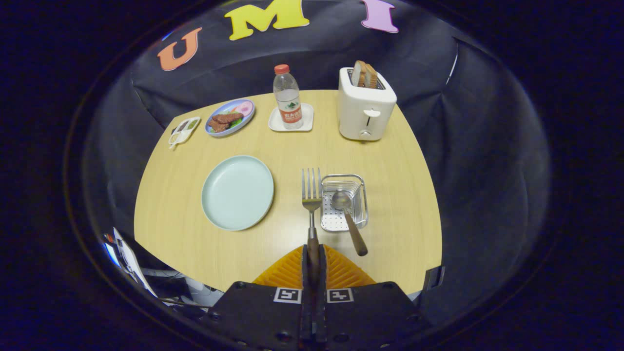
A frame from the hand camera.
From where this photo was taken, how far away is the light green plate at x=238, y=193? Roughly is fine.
around 36 cm

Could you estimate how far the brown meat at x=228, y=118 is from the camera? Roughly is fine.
around 44 cm

